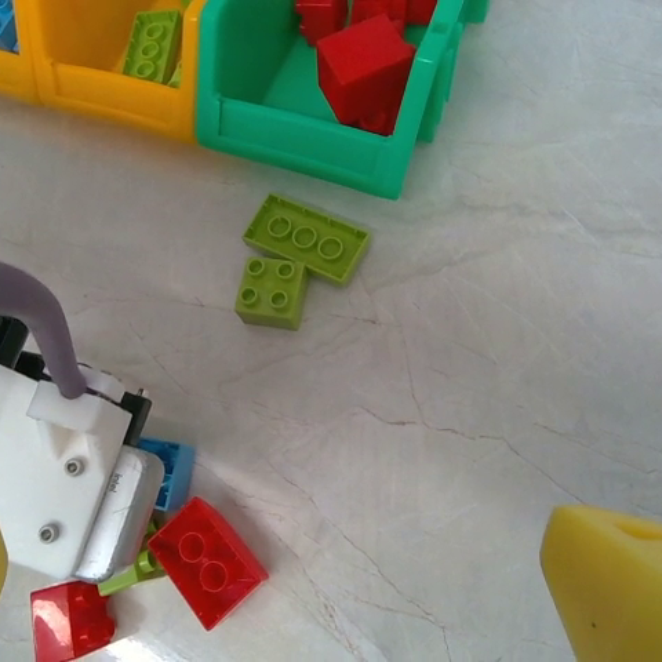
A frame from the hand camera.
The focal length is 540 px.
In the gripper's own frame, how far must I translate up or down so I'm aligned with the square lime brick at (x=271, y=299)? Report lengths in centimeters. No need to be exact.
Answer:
down: 3
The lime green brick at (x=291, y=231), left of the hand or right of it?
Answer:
right
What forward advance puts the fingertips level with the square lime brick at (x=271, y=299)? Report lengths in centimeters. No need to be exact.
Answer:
19
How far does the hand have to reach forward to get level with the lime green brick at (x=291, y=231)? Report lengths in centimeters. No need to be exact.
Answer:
23
